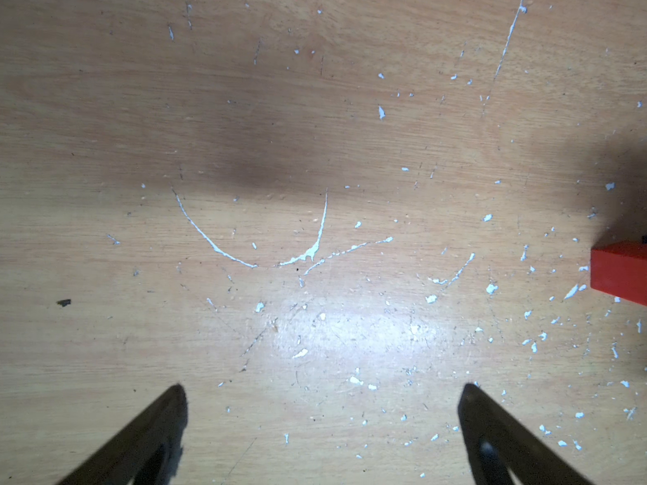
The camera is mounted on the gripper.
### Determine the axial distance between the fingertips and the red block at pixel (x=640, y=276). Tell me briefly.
Close to 0.106 m.

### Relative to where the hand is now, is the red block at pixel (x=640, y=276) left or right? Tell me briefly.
Right, no doubt.

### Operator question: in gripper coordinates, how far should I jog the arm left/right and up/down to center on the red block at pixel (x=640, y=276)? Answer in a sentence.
It's 0.239 m to the right and 0.026 m down in the gripper's frame.

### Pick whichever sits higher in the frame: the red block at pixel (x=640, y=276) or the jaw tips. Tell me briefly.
In the frame, the red block at pixel (x=640, y=276) appears higher than the jaw tips.

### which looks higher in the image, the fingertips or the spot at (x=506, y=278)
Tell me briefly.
The spot at (x=506, y=278) is higher in the image.

